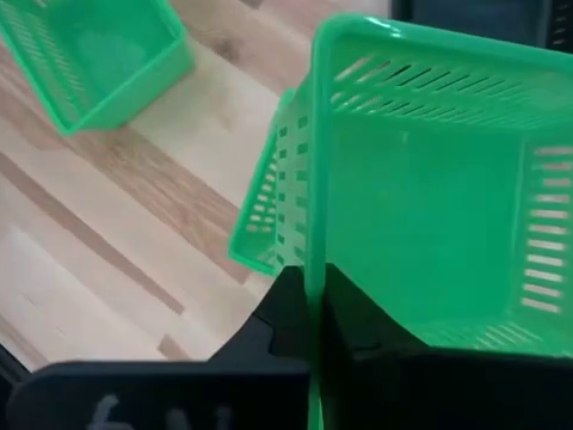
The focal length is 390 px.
distance from camera to the surface at (559, 25)	10.5 inches
camera-to-surface at (188, 330) distance	12.2 inches
the surface at (511, 143) camera range	7.5 inches
the surface at (60, 84) distance to camera	11.7 inches
the surface at (10, 194) z-depth	13.3 inches
